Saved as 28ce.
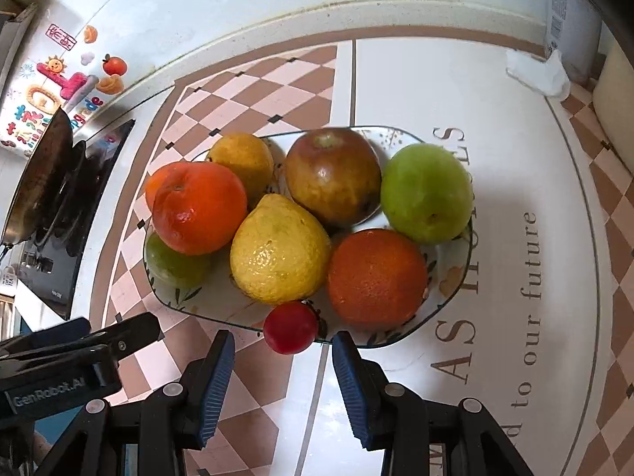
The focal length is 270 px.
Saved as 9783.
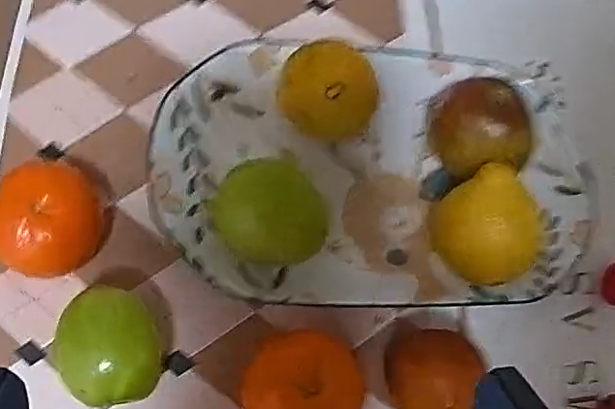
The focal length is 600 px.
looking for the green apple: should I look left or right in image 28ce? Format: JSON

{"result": "right"}

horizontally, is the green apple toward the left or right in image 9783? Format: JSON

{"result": "left"}

